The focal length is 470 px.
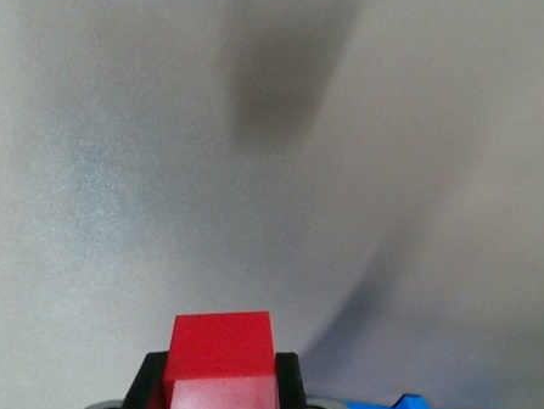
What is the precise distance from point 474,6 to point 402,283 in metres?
0.169

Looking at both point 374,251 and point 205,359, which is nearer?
point 205,359

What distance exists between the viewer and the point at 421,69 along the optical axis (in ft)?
0.731

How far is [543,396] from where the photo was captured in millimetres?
418

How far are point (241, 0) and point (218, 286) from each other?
16.4 centimetres

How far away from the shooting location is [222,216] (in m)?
0.255

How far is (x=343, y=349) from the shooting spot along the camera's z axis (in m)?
0.340

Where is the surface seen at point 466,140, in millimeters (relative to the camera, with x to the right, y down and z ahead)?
(102, -33, 250)

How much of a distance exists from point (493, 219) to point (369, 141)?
0.102 meters

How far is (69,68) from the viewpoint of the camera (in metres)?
0.198

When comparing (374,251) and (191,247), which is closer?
(191,247)

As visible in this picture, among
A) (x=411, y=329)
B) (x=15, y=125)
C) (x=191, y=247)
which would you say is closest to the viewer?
(x=15, y=125)

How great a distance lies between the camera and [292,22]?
0.662ft

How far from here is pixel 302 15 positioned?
0.201 metres

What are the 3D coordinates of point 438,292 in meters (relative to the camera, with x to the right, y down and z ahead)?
(0.111, 0.059, 0.318)

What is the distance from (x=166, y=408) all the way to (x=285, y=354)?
41mm

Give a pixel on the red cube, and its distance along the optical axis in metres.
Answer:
(220,386), 0.143 metres

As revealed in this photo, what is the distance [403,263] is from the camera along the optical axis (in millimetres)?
297
